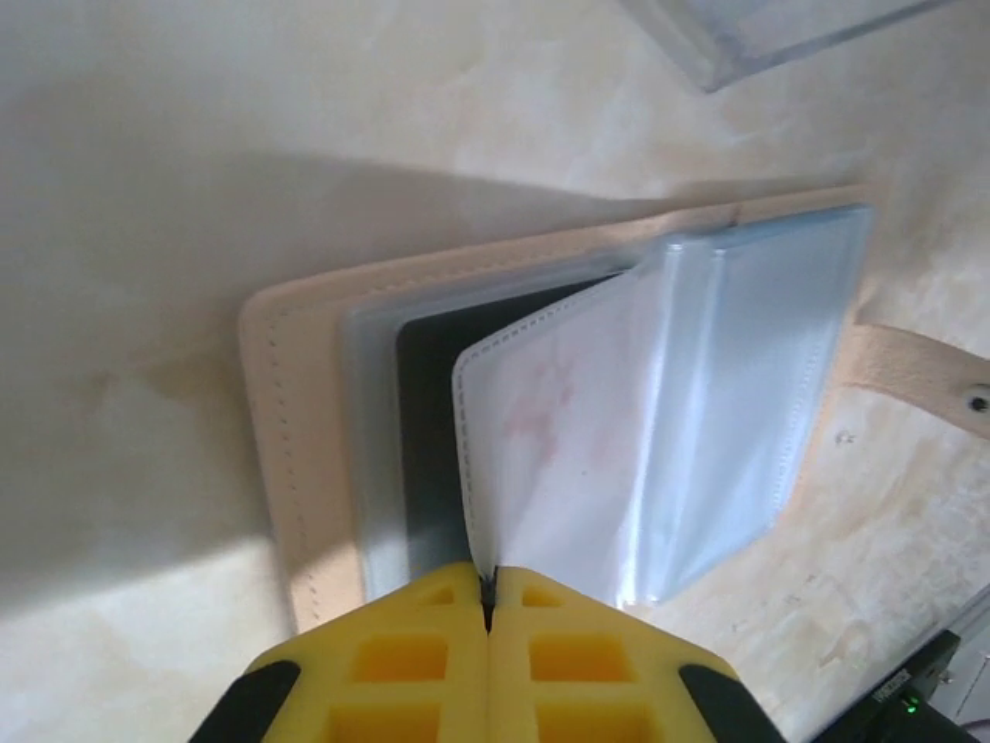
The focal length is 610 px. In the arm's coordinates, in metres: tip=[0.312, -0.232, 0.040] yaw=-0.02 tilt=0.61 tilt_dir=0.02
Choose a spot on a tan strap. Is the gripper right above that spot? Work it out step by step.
Tan strap: at (919, 370)
Going straight down, the gripper lands at: (432, 537)
Offset right in the picture ≈ 0.139 m
Offset up in the picture ≈ 0.004 m
Picture right, in the arm's axes = (cos(yaw), sin(yaw)) = (cos(-0.02), sin(-0.02)) = (1.000, -0.020)
Picture up, in the arm's axes = (-sin(yaw), cos(yaw)) = (0.020, 1.000)
Move = offset right * picture right + offset up * picture up = 0.139 * (1.000, -0.020) + 0.004 * (0.020, 1.000) = (0.139, 0.001) m
Target = tip + move = (0.312, -0.232) + (0.139, 0.001) = (0.451, -0.231) m
Length of the move = sqrt(0.139^2 + 0.001^2) = 0.139 m
Lined up (within 0.02 m)? 0.139 >= 0.02, so no
